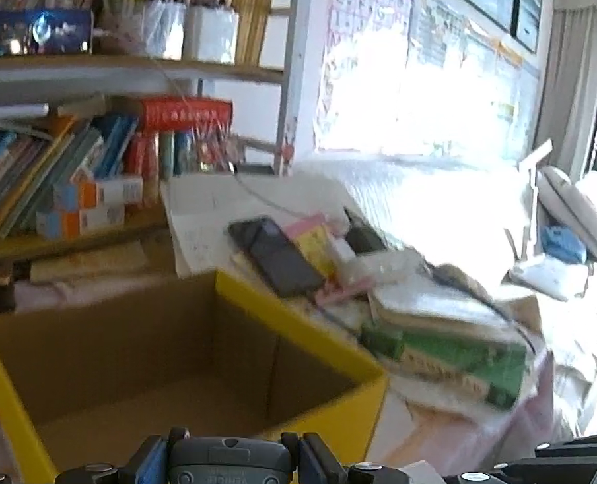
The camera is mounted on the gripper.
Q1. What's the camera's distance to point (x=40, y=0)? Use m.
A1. 0.623m

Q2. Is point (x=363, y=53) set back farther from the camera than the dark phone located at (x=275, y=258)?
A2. yes

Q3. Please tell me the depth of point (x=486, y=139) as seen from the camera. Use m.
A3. 2.582m

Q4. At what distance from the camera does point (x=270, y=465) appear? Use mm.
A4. 130mm

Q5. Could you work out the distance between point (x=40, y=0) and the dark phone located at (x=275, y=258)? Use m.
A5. 0.544m

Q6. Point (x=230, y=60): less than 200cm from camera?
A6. yes

